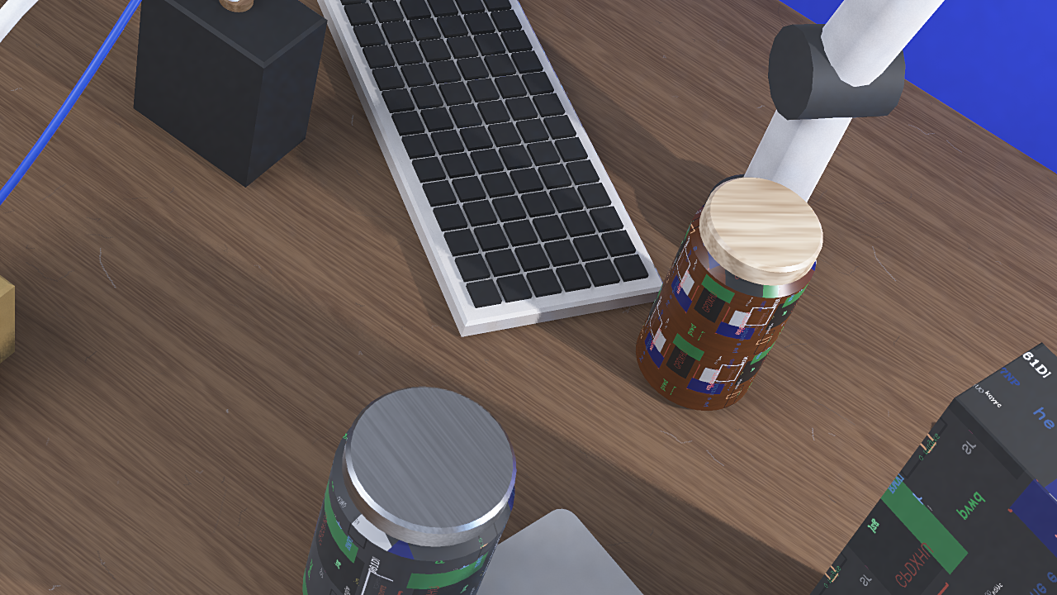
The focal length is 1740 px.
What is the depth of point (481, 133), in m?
1.07
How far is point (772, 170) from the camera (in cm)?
100.4
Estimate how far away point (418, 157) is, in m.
1.05
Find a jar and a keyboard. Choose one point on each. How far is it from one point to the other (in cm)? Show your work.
Jar: at (414, 498), depth ≈ 76.0 cm
Keyboard: at (490, 162), depth ≈ 105.4 cm
Offset in the image plane ≈ 17.2 cm
Depth offset = 105.4 - 76.0 = 29.4 cm
Straight-line distance = √(offset in the image plane² + depth offset²) = √(17.2² + 29.4²) = 34.1 cm
